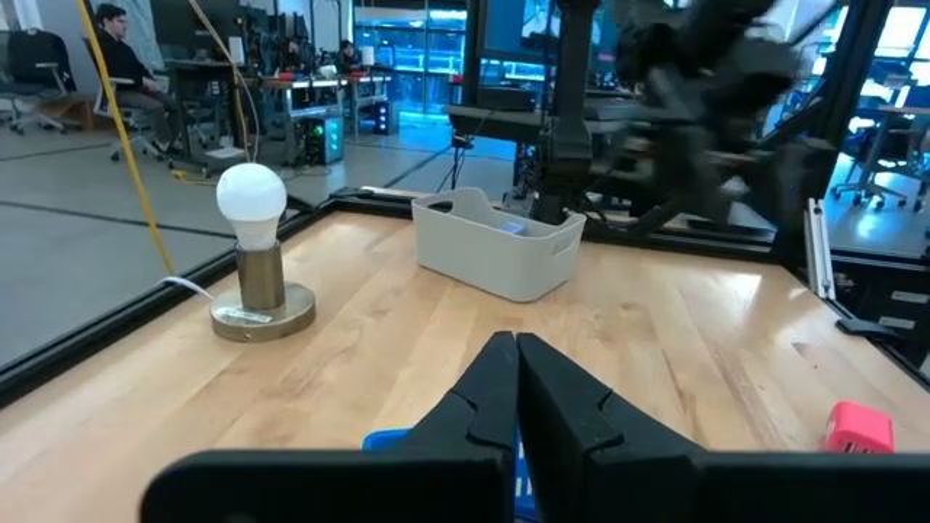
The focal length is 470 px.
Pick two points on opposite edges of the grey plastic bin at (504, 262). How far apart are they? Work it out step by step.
True span ~ 20.3 cm
Opposite edges: (416, 225), (572, 264)
Span in pixels = sqrt((572 - 416)**2 + (264 - 225)**2) = 161 px
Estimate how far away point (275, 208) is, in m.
0.424
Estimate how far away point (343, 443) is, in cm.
32.5
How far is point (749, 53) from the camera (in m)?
0.367
